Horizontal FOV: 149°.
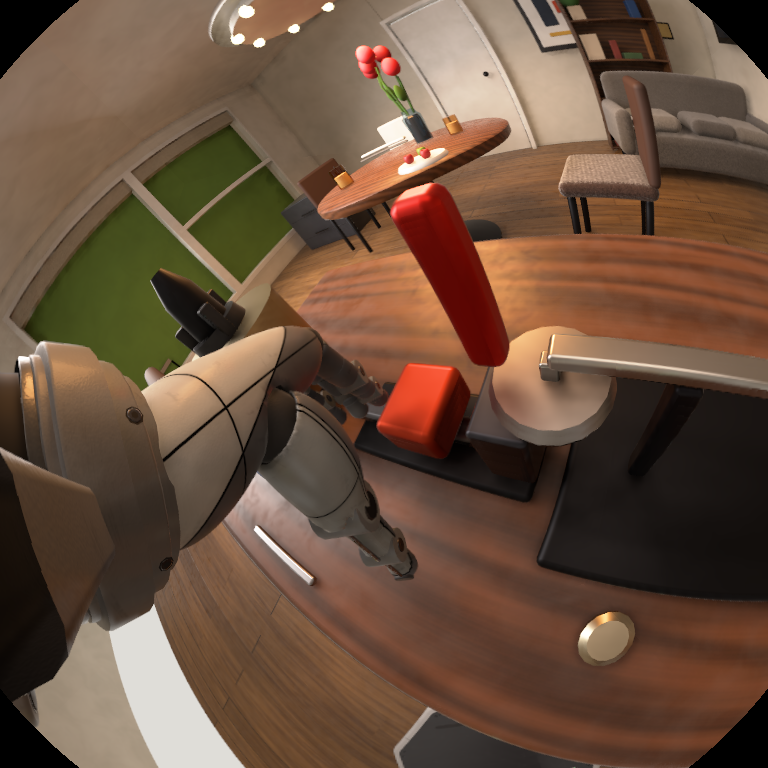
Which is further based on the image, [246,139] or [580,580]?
[246,139]

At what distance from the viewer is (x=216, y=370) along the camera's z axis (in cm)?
6.9

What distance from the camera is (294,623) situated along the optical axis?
0.991 m

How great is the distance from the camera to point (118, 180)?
1868mm

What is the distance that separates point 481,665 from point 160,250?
4.450m

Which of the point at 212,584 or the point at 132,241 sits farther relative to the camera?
the point at 132,241

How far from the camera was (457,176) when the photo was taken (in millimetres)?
2854

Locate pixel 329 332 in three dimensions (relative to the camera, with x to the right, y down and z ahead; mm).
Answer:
(-97, -92, 514)

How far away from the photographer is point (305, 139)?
3588 millimetres

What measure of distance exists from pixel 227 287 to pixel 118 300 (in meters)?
1.535

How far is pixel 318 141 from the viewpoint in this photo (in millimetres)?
3574

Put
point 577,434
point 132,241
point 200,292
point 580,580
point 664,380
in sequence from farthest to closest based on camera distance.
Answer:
point 132,241 → point 200,292 → point 580,580 → point 577,434 → point 664,380

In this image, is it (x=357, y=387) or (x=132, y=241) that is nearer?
(x=357, y=387)

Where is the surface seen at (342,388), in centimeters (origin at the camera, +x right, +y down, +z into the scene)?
(-2.5, 0.3, 18.0)

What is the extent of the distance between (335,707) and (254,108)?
6.338m

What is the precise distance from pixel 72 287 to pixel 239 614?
3882mm

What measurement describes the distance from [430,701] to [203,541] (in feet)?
7.085

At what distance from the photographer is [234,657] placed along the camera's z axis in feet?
3.189

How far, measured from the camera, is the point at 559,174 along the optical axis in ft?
6.128

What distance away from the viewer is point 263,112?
118.50 inches

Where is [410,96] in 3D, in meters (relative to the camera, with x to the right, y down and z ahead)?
(0.339, -3.673, 2.490)

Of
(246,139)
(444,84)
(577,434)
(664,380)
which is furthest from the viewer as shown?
(246,139)

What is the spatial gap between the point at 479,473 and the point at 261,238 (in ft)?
15.648
